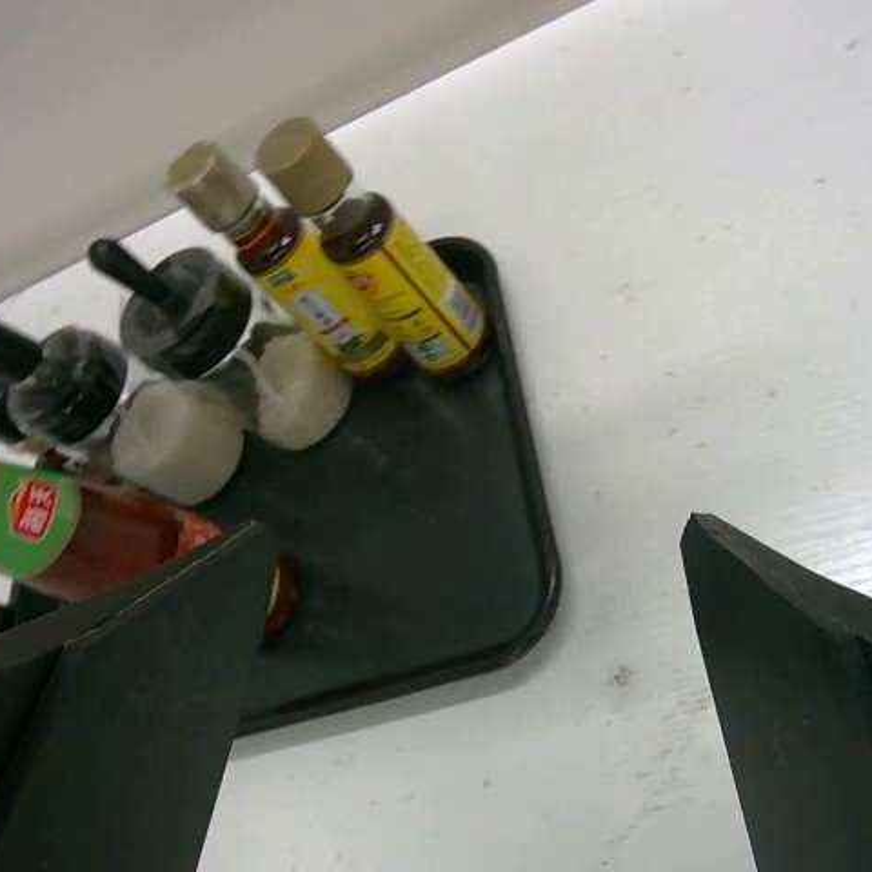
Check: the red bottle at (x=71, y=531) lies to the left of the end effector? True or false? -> True
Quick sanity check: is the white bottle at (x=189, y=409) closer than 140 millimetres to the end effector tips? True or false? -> False
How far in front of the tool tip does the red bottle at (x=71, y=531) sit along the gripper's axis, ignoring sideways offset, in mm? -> 65 millimetres
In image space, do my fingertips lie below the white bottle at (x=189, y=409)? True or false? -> True
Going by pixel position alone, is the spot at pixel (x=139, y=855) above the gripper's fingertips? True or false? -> False
